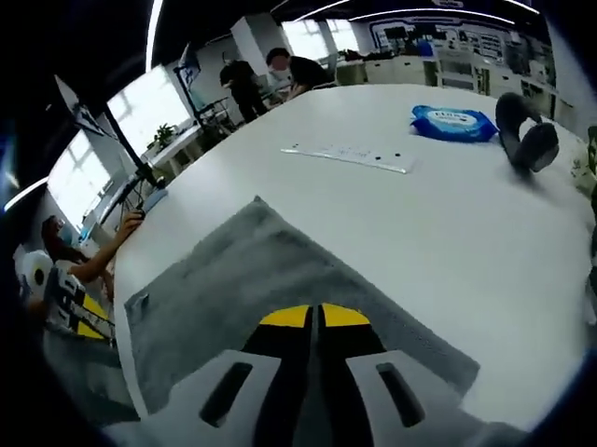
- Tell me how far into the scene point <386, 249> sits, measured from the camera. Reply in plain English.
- From the viewpoint of this photo, point <386, 249> is 7.2 inches away.
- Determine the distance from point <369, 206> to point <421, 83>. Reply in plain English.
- The real-world distance between point <369, 206> and point <421, 83> is approximately 94.3 inches.
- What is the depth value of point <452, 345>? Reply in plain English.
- In camera coordinates, point <452, 345> has a depth of 3.9 inches.
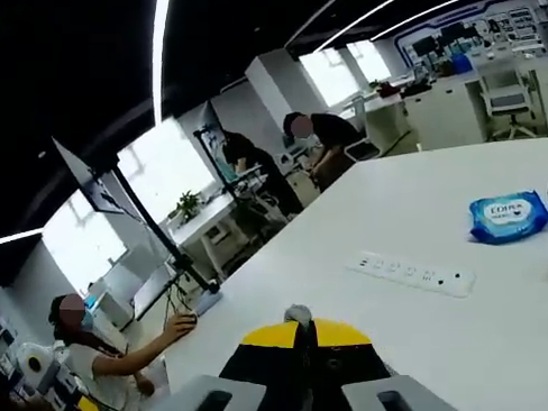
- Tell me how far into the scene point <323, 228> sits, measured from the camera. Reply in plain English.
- From the viewpoint of this photo, point <323, 228> is 30.1 inches away.
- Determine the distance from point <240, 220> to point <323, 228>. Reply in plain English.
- The real-world distance between point <240, 220> and point <323, 228> is approximately 83.9 inches.
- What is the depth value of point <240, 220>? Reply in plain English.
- In camera coordinates, point <240, 220> has a depth of 111.0 inches.
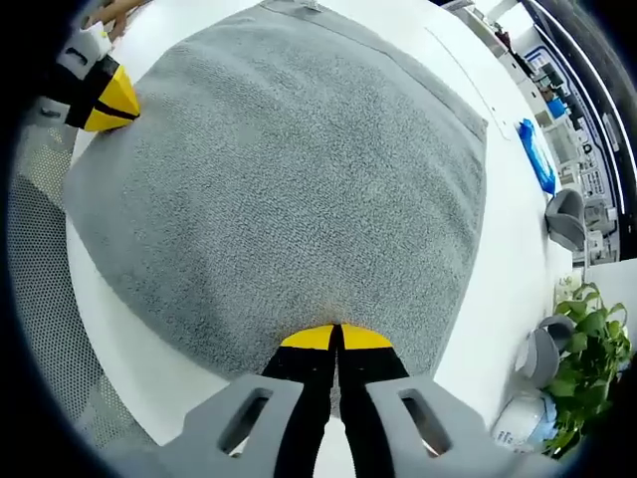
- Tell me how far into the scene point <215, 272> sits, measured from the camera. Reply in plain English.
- From the viewpoint of this photo, point <215, 272> is 4.1 inches away.
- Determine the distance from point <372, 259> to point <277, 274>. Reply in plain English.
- The real-world distance between point <372, 259> and point <277, 274> is approximately 2.4 inches.
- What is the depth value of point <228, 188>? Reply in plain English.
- In camera coordinates, point <228, 188> has a depth of 4.4 inches.
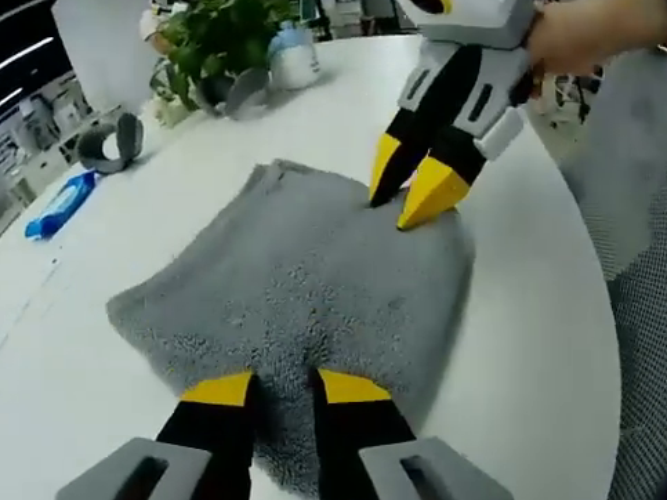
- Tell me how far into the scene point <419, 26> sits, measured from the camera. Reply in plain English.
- From the viewpoint of this photo, point <419, 26> is 5.7 inches away.
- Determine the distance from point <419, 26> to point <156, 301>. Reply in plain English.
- The real-world distance between point <419, 26> and point <156, 301> is approximately 9.3 inches.
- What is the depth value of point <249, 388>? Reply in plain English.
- In camera coordinates, point <249, 388> has a depth of 3.8 inches.
